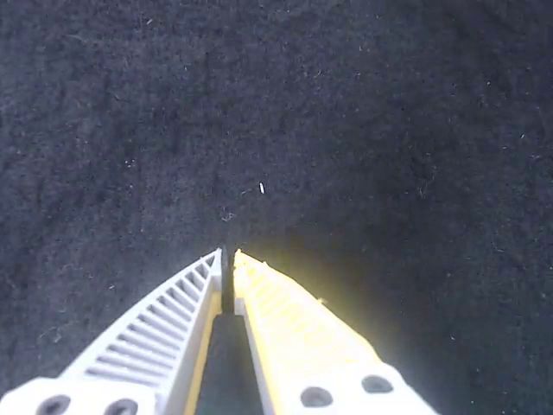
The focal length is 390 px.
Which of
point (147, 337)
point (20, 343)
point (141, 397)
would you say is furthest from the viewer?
point (20, 343)

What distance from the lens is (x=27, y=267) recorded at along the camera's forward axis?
0.458 ft

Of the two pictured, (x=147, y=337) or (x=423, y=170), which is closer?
(x=147, y=337)

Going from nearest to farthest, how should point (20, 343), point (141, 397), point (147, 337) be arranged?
1. point (141, 397)
2. point (147, 337)
3. point (20, 343)

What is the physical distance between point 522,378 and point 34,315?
182 millimetres

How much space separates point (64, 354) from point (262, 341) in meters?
0.086

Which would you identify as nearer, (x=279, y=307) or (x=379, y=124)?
(x=279, y=307)

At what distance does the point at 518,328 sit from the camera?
15.5cm

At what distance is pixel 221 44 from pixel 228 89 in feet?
0.068

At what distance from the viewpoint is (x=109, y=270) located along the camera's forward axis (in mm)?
142

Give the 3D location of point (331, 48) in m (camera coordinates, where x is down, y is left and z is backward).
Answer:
(-0.067, -0.028, -0.173)

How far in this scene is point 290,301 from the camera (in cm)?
10.1

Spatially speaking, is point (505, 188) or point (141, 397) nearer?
point (141, 397)

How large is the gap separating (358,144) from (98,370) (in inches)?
4.97

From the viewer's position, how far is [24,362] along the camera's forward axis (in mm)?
134

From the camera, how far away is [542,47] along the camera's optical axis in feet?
0.621

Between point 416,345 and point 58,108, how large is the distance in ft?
0.539

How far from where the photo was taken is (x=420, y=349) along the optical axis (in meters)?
0.149

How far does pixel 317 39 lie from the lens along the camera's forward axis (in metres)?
0.173

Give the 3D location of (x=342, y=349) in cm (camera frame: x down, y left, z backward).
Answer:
(3.1, -1.6, -8.4)

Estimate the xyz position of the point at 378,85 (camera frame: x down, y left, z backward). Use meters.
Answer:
(-0.051, -0.049, -0.172)

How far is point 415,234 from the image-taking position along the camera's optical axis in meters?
0.158

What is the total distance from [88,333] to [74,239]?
3.4 cm
